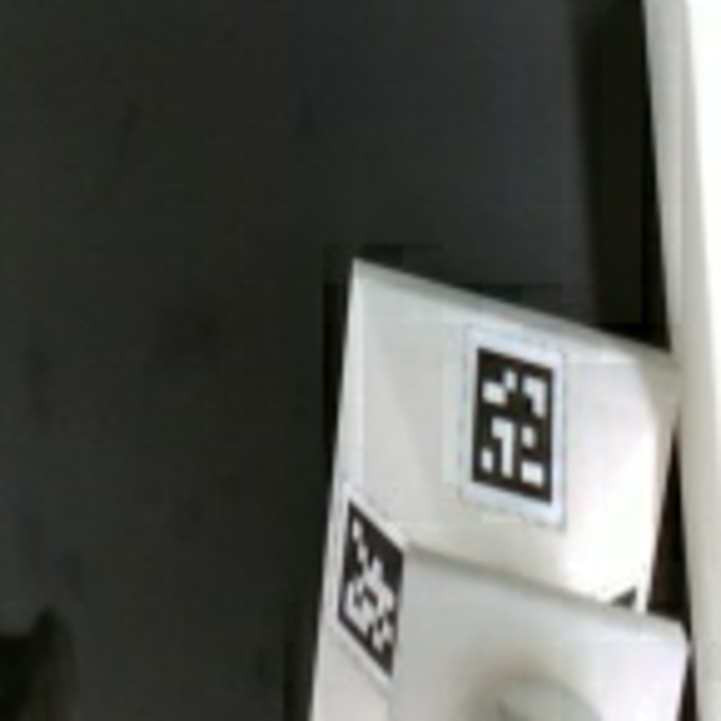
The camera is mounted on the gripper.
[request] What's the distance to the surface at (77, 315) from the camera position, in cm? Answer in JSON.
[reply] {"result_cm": 21.1}
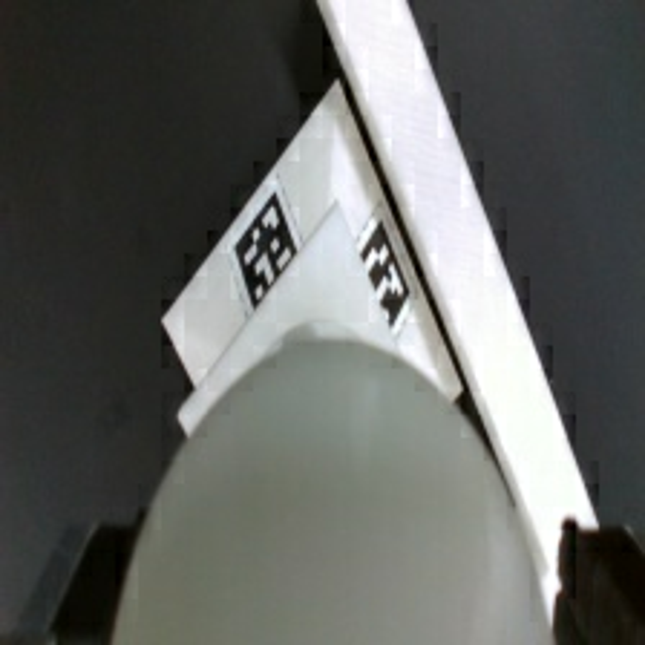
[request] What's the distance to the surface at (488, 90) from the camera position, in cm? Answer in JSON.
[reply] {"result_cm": 17.9}
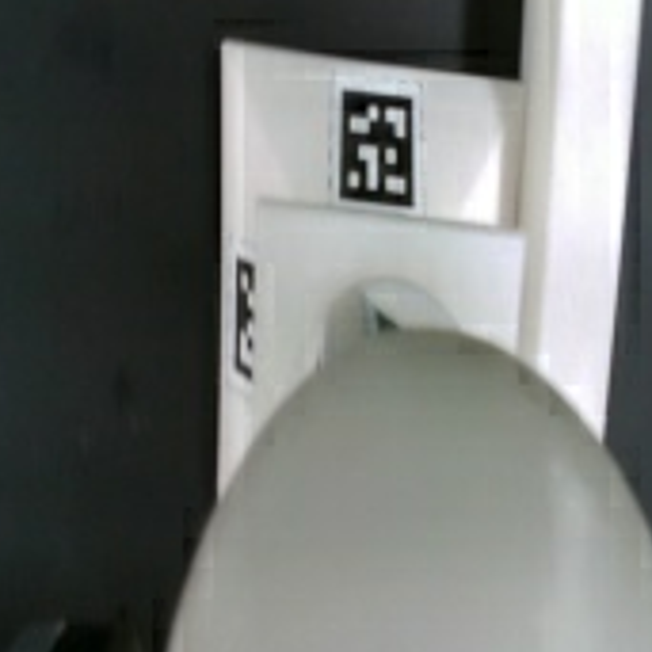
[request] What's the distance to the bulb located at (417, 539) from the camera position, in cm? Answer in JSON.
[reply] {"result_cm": 6.6}
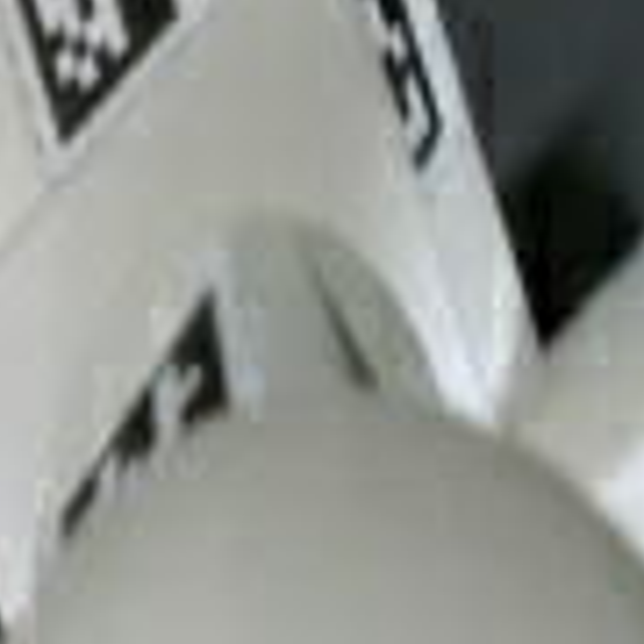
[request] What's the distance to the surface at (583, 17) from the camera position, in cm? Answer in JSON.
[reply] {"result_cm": 19.5}
